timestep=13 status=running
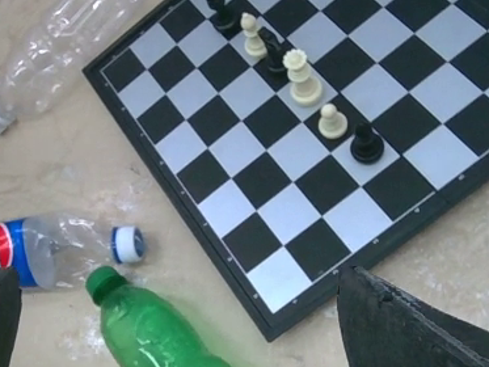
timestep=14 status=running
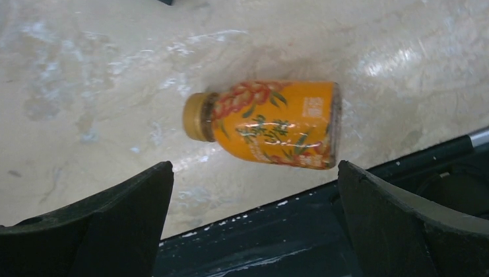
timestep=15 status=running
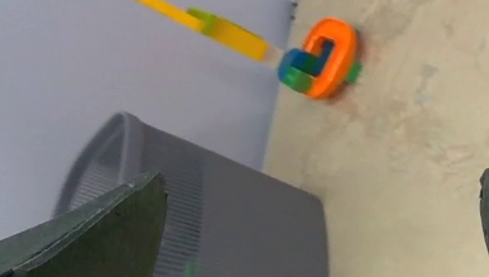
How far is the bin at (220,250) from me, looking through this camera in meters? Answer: I'd say 0.626 m.
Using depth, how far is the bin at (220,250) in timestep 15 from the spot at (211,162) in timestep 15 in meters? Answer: approx 0.110 m
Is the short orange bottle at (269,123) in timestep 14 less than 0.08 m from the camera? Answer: No.
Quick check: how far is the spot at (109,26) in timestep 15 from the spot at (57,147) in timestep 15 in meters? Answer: Looks like 0.210 m.
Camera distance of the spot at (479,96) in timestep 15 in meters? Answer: It's roughly 0.585 m from the lens.
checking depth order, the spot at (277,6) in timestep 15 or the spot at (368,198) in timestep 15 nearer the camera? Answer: The spot at (368,198) in timestep 15 is closer to the camera.
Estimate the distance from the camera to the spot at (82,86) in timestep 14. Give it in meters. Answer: Somewhere near 0.268 m.
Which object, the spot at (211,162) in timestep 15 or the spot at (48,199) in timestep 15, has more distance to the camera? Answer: The spot at (48,199) in timestep 15 sits farther back.
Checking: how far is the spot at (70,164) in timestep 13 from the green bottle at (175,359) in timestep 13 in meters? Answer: Estimated: 0.237 m.
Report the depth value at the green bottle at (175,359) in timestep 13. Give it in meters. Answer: 0.385 m from the camera.
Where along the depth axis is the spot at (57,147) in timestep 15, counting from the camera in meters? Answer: Roughly 0.852 m.
